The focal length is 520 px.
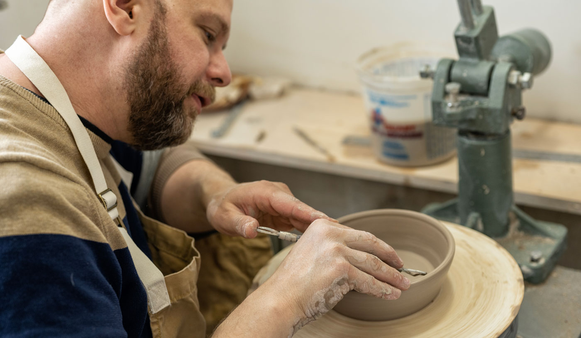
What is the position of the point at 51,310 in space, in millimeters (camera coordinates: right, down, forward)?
(-316, 187, 684)

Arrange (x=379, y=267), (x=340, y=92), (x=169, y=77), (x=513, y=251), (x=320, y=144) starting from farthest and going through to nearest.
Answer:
(x=340, y=92) → (x=320, y=144) → (x=513, y=251) → (x=169, y=77) → (x=379, y=267)

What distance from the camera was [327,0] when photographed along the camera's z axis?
202 centimetres

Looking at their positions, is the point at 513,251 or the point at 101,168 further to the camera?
the point at 513,251

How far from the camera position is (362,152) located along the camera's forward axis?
5.95 ft

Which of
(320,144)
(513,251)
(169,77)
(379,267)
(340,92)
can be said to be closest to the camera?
(379,267)

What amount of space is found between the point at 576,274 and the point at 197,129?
55.3 inches

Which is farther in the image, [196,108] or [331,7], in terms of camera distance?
[331,7]

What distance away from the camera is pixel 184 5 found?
3.26 ft

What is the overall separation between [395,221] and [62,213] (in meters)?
0.65

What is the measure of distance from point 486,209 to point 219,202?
2.12 ft

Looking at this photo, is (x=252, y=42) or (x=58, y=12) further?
(x=252, y=42)

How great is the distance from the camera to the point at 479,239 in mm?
1122

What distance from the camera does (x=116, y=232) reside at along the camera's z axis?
0.86 metres

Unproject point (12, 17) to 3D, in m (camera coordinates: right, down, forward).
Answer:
(-1.25, -0.68, 2.33)

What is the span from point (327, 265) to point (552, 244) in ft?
2.34

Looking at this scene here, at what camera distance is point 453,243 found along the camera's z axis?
37.9 inches

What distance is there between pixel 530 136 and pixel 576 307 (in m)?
0.78

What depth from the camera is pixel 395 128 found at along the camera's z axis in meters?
1.64

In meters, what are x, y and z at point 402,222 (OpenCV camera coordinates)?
(0.24, 0.11, 1.08)

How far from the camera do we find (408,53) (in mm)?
1767

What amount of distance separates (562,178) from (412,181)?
434mm

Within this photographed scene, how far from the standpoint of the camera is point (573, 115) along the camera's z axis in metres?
1.77
